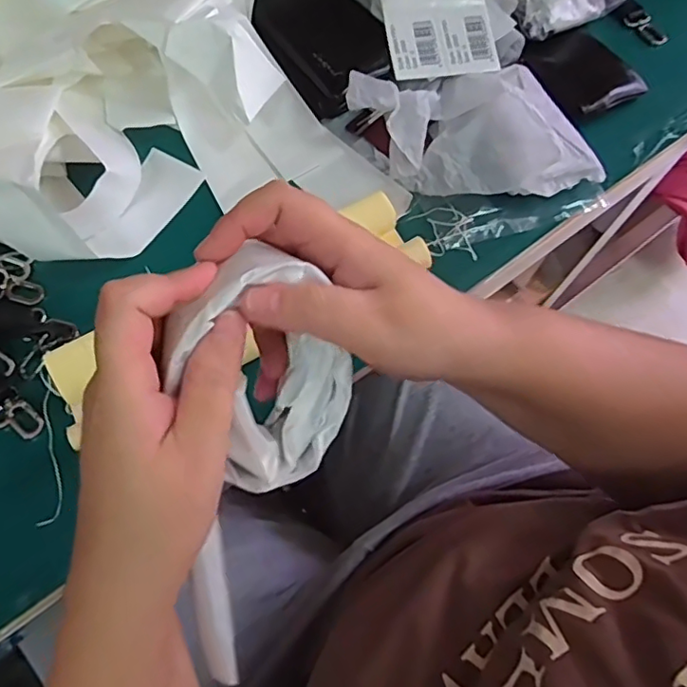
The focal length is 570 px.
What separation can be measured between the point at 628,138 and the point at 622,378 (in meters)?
0.296

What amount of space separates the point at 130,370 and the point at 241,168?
316 millimetres

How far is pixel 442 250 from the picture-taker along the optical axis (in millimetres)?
434

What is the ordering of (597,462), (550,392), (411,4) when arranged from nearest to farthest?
(550,392)
(597,462)
(411,4)

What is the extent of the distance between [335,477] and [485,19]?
1.406 ft

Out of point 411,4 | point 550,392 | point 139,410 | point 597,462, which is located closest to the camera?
point 139,410

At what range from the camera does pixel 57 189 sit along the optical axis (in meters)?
0.462

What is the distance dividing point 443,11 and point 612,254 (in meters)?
0.879

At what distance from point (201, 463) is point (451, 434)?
30.8cm

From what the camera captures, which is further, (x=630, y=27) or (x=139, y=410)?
(x=630, y=27)

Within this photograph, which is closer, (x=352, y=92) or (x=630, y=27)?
(x=352, y=92)

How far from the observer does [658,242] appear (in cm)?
121.1

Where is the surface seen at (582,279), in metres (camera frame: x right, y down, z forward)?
(0.496, -0.143, 1.226)

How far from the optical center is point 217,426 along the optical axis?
219 millimetres

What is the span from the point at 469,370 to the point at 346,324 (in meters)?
0.065

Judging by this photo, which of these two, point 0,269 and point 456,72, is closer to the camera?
point 0,269

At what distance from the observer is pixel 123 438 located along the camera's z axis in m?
0.208

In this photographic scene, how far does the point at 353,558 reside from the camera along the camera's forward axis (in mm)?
433

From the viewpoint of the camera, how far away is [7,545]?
0.377 m

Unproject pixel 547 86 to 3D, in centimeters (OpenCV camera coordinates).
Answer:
(18.0, -22.9, 49.0)

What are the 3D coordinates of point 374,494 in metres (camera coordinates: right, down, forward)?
(0.024, 0.124, 0.509)

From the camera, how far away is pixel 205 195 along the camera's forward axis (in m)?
0.465

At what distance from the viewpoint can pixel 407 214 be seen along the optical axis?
45.7 centimetres
